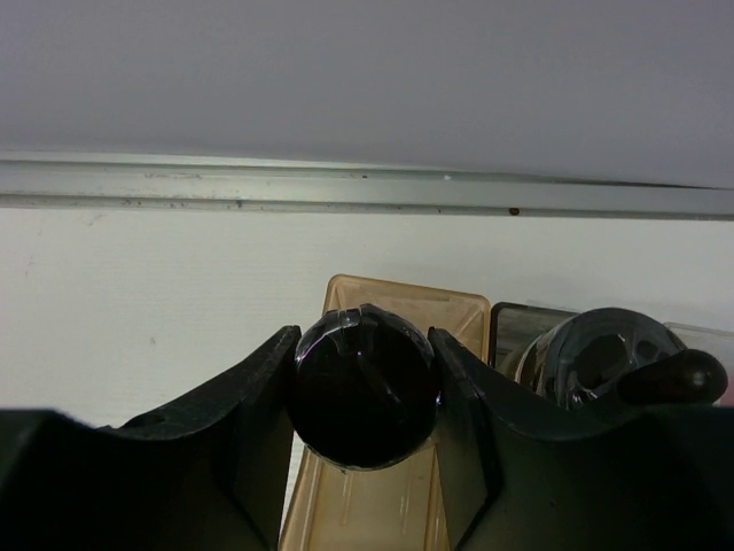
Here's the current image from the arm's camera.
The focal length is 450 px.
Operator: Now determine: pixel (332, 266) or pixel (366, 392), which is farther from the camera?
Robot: pixel (332, 266)
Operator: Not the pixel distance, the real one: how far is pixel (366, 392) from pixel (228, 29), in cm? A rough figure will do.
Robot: 19
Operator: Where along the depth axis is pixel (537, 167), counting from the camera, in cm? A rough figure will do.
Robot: 33
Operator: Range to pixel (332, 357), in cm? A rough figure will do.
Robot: 12
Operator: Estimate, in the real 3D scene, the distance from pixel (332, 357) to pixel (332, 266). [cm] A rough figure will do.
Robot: 18
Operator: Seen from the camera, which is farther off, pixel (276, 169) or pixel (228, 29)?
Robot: pixel (276, 169)
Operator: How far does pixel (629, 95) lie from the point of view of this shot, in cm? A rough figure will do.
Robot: 25
